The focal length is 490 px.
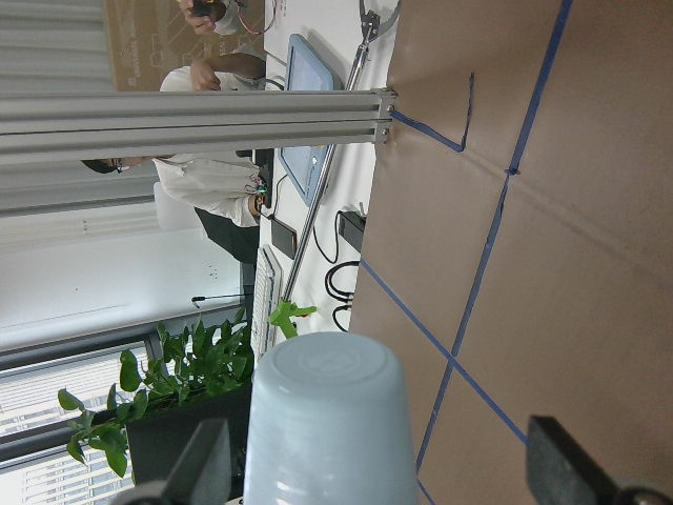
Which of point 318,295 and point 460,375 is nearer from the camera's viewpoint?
point 460,375

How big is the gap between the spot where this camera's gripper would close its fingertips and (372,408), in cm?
0.7

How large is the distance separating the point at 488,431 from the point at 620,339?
223mm

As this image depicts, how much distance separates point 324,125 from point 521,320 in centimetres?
31.4

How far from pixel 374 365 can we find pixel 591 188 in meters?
0.314

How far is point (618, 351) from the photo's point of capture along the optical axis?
40.5 cm

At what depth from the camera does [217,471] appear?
0.131m

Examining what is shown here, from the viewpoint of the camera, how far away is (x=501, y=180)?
0.492 meters

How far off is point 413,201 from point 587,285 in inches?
10.03

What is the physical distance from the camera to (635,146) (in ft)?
1.204

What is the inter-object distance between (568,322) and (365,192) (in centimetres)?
49.1

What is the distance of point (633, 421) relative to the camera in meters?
0.402

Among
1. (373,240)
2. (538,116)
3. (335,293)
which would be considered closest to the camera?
(538,116)

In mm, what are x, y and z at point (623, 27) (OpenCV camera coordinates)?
(212, -167, 362)

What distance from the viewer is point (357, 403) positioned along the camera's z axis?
6.42 inches

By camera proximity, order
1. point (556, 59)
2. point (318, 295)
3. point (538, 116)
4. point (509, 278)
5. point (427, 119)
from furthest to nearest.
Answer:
point (318, 295) → point (427, 119) → point (509, 278) → point (538, 116) → point (556, 59)

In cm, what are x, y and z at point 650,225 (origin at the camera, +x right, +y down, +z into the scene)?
(23.4, -2.0, 36.6)

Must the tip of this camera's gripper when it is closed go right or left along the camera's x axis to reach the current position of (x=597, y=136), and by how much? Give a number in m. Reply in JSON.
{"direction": "right", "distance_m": 0.197}

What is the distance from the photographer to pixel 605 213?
398mm

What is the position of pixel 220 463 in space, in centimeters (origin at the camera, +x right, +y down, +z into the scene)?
(-3.3, 5.8, 13.5)

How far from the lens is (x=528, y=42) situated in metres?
0.438

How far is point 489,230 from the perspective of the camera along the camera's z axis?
51.6cm

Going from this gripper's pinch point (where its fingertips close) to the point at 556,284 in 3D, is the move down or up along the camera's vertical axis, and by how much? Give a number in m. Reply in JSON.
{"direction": "up", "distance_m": 0.028}

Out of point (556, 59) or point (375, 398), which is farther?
point (556, 59)

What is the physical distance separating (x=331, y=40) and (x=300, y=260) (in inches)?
16.92

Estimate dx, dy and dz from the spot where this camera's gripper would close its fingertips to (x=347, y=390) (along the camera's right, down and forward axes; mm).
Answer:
(-9, -11, 6)

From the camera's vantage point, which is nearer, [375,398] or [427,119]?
[375,398]
